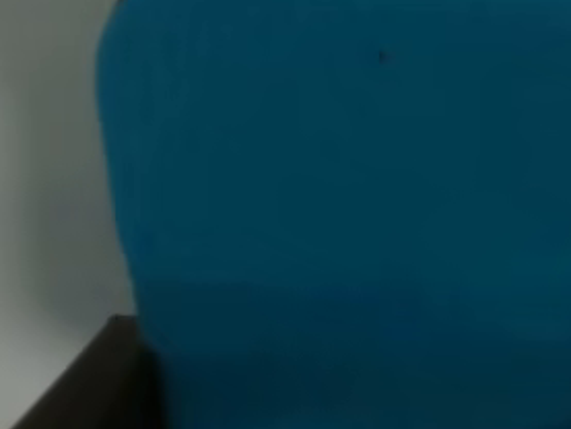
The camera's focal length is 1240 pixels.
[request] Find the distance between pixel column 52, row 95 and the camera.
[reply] The depth is 0.190 m.
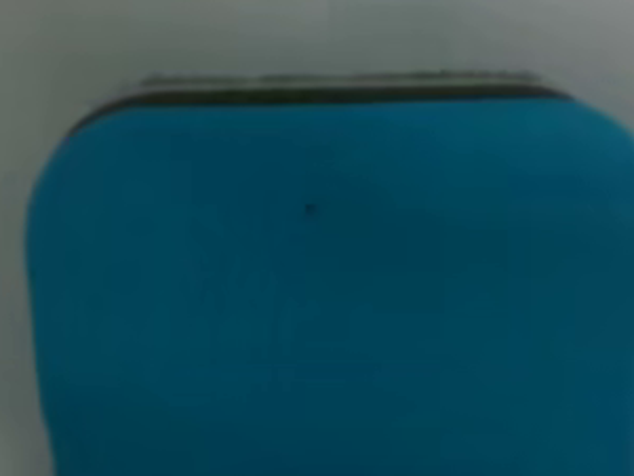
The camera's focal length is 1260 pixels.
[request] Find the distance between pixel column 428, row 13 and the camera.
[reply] The depth is 0.144 m.
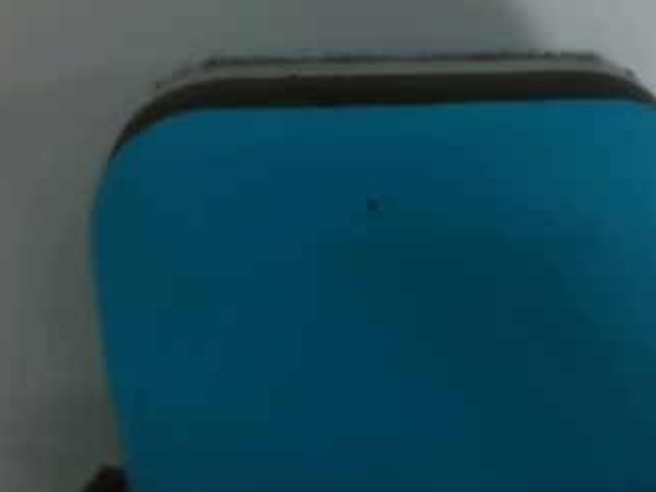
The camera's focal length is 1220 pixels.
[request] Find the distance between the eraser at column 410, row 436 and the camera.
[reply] The depth is 0.113 m.
